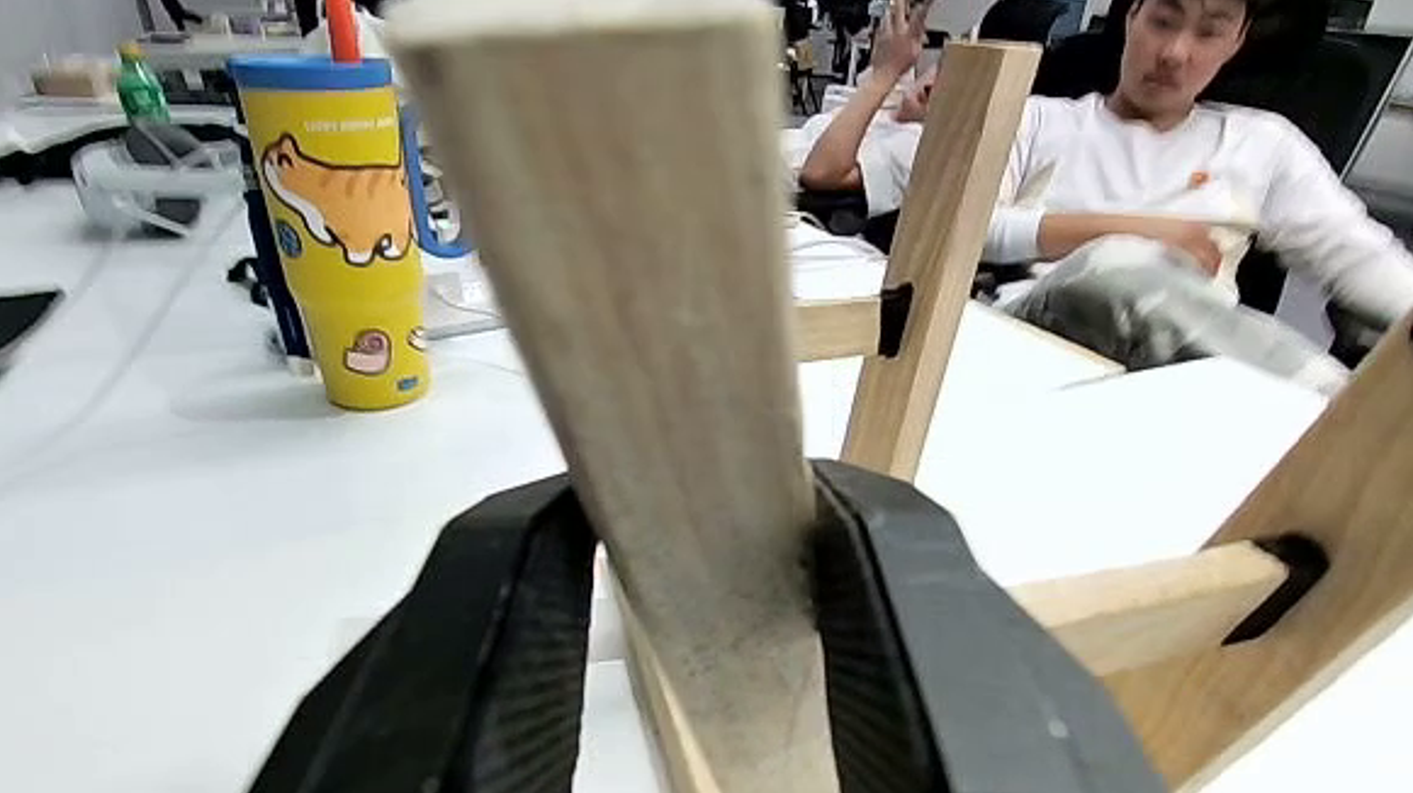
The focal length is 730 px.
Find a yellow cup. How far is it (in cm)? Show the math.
Pixel: (322, 117)
Opposite edges: (275, 243), (409, 209)
Size in the image = sqrt((409 - 275)^2 + (243 - 209)^2) = 138 px
True size: about 7.6 cm
Distance from the camera = focal length * true size / size in the image = 730 * 7.6 / 138 = 40.2 cm
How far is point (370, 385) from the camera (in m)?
0.452
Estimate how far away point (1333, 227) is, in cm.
96.2
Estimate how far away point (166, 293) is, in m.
0.608
